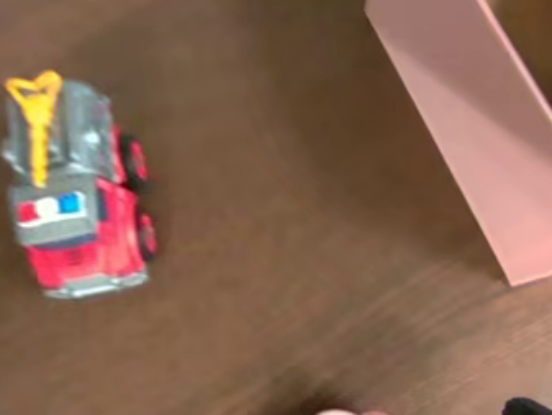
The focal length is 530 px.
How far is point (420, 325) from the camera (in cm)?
28.5
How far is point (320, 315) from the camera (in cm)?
29.2
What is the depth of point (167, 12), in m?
0.341
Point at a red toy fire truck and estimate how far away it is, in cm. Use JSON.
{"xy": [85, 232], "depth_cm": 24.6}
